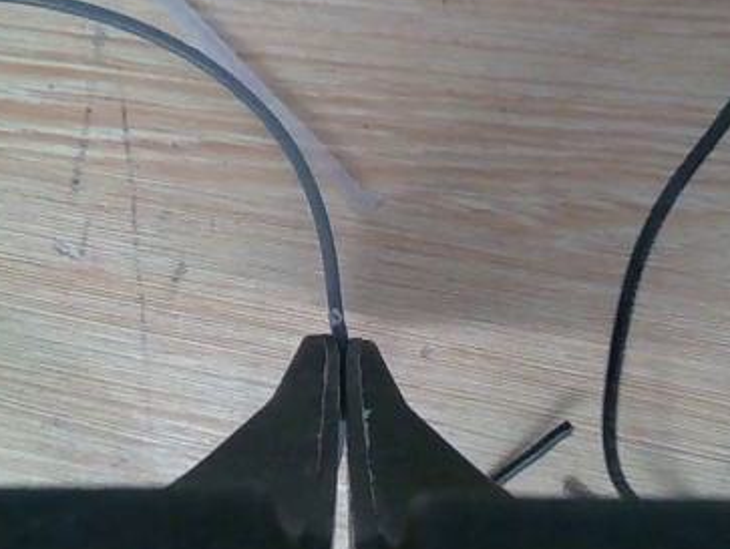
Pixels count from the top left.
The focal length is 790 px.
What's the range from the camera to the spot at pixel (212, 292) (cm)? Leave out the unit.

16.5

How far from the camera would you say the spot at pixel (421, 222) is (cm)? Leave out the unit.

15.7

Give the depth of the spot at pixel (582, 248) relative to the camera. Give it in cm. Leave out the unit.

15.5

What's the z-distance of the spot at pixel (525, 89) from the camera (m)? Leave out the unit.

0.149

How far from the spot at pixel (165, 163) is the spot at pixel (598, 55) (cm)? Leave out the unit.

8.7

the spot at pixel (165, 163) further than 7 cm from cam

yes

